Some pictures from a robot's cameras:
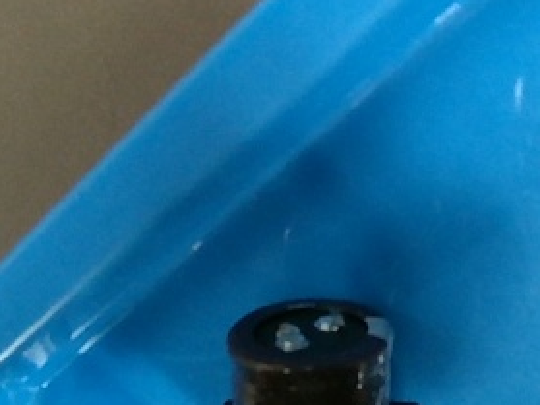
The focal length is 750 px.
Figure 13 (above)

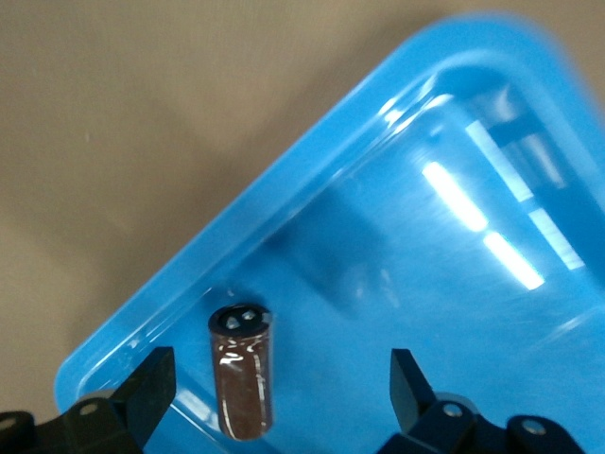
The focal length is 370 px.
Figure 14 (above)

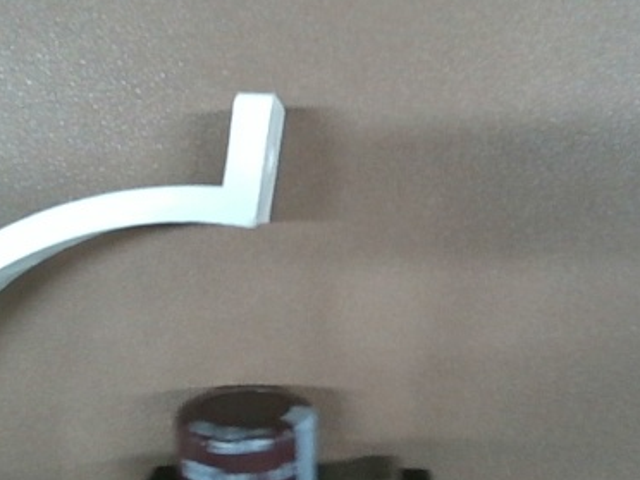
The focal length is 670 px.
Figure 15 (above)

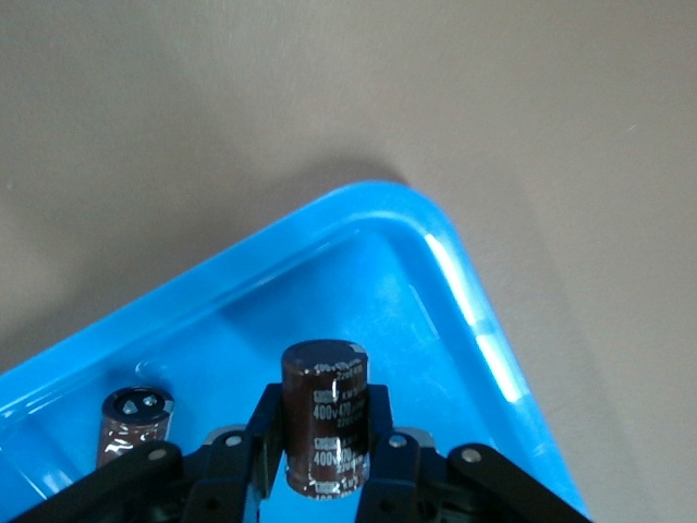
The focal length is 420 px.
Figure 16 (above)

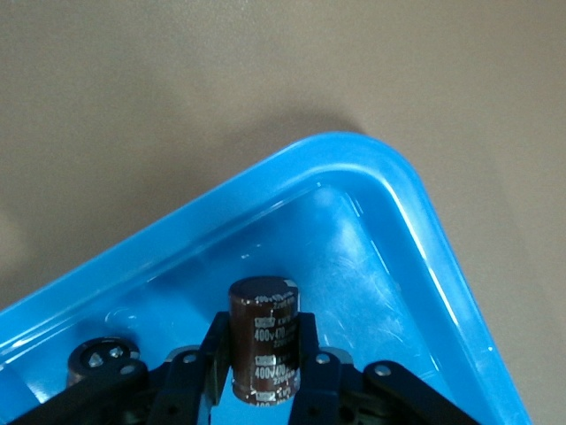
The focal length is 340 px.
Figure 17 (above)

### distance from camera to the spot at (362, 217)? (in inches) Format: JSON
{"estimate_in": 6.2}

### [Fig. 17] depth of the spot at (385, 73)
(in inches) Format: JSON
{"estimate_in": 5.8}

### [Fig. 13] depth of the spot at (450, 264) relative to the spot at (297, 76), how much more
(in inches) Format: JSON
{"estimate_in": 1.5}

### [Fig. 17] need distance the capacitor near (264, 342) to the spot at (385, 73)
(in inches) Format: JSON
{"estimate_in": 4.8}

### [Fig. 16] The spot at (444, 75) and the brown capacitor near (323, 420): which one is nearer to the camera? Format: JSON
{"estimate": "brown capacitor near (323, 420)"}

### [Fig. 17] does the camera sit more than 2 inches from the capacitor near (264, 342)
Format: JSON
{"estimate": true}

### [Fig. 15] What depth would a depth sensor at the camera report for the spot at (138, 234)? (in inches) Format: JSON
{"estimate_in": 6.0}

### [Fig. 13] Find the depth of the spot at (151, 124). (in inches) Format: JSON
{"estimate_in": 4.6}

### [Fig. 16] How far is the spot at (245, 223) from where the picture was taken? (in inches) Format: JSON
{"estimate_in": 7.4}

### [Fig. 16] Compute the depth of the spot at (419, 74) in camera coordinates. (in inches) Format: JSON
{"estimate_in": 7.0}

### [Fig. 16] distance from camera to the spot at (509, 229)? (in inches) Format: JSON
{"estimate_in": 7.8}

